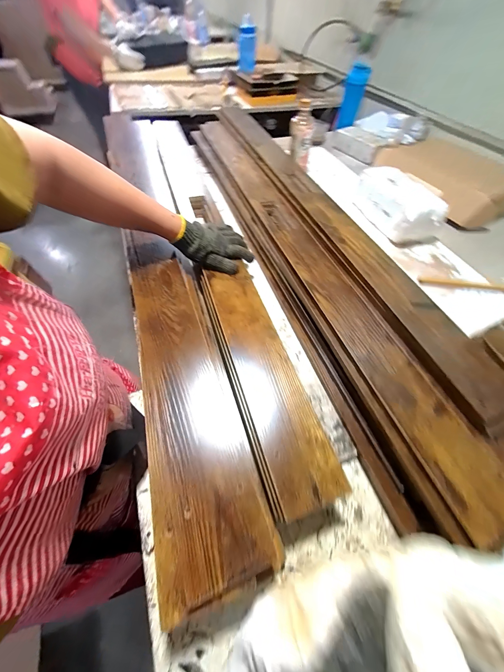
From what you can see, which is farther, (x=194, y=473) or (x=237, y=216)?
(x=237, y=216)

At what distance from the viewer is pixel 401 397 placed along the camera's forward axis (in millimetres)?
339

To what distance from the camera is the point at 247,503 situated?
0.846 ft

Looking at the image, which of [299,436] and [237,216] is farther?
[237,216]

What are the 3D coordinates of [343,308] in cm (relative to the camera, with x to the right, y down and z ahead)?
(15.9, -4.8, 42.5)

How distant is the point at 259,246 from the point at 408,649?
0.61m

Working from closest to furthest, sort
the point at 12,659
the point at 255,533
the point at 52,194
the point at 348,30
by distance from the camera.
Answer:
1. the point at 255,533
2. the point at 52,194
3. the point at 12,659
4. the point at 348,30

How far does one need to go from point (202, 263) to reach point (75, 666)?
3.921ft

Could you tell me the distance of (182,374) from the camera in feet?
1.08

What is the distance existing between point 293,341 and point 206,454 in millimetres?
264

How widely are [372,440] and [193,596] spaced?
28.0 centimetres

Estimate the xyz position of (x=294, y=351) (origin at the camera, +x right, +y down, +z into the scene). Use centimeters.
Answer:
(8.1, 3.0, 46.2)

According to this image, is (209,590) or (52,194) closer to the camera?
(209,590)

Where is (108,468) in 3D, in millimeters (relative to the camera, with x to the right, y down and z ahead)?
(-158, 145, 268)

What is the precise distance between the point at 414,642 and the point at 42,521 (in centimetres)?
22.0

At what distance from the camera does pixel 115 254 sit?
1831 mm

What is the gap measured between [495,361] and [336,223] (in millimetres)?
378

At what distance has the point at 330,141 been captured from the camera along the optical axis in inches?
41.99

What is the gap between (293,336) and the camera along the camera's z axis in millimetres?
479

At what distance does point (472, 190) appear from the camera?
73.3 cm

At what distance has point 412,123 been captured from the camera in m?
1.07

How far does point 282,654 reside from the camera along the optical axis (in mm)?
126

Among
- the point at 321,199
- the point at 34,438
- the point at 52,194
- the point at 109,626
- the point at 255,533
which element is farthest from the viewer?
the point at 109,626
